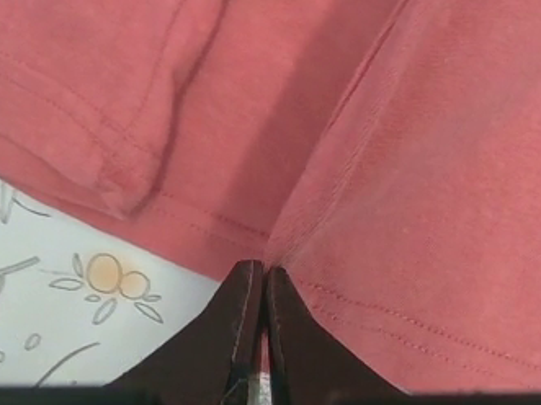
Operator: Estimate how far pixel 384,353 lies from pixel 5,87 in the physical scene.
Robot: 5.3 in.
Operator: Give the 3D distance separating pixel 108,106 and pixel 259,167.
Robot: 1.8 in.
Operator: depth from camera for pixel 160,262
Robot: 7.7 in.
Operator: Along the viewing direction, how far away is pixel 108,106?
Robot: 7.0 in.
